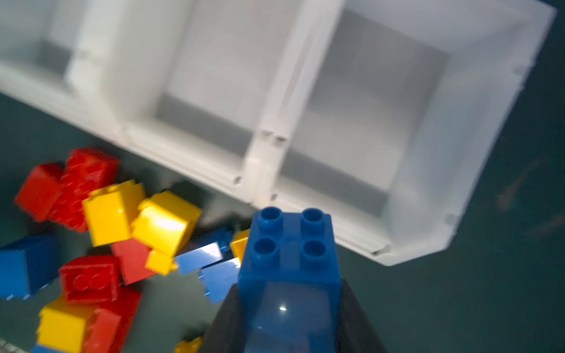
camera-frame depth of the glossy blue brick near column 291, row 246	0.093 m.
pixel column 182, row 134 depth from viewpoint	0.224 m.
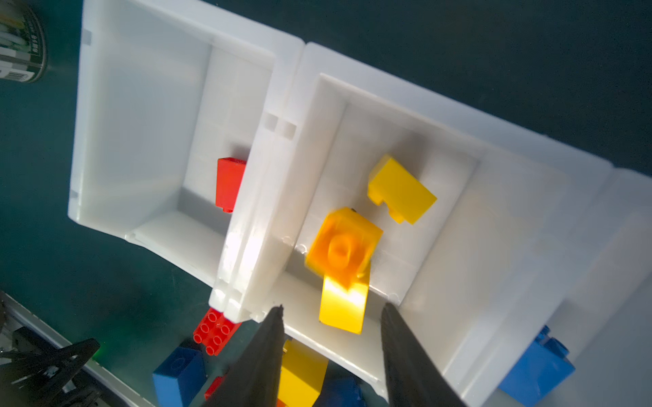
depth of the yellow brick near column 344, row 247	0.148 m.
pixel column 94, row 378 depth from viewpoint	0.306 m.
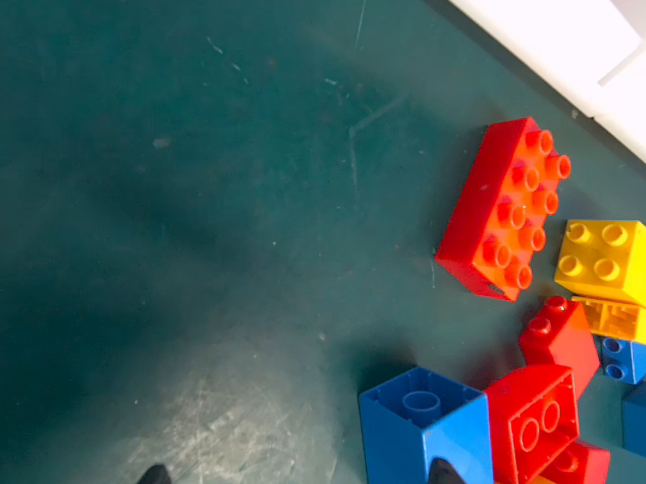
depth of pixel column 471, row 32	0.176 m.
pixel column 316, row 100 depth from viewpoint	0.139 m.
